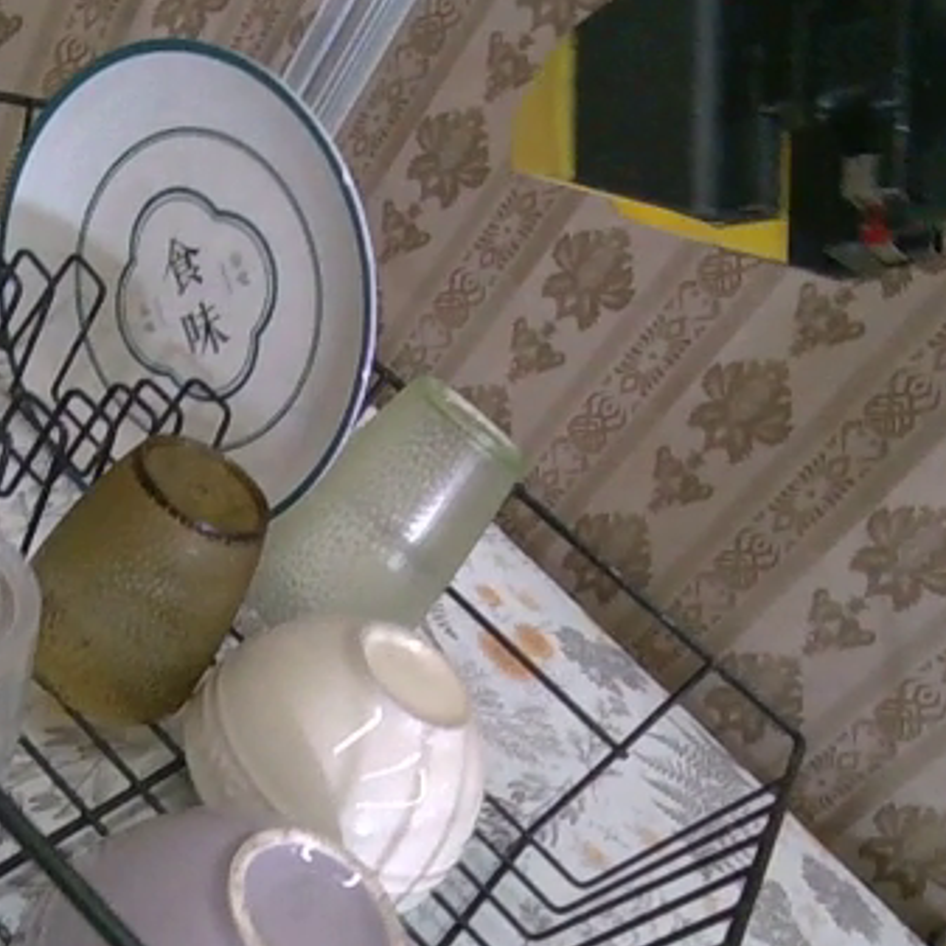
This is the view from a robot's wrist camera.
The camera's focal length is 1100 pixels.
Based on the image, is the amber cup more than 11 cm across? Write 1 for yes and 0 for no.
0

To put the cream bowl at column 335, row 725 where the white plate at column 172, row 169 is, should it go right or left in the photo?
left

Which way must the cream bowl at column 335, row 725 move to reach the amber cup, left or right?
left

Thinking about the white plate at column 172, row 169, would the lilac bowl at column 254, row 913 need to go farther away from the camera or closer to the camera to end up in the same spot?
farther

answer left or right: which way must the lilac bowl at column 254, row 913 move to be horizontally centred in the image?
right

Which way, up or down in the image, would the white plate at column 172, row 169 have to slide to end up at the lilac bowl at column 254, row 913?
down

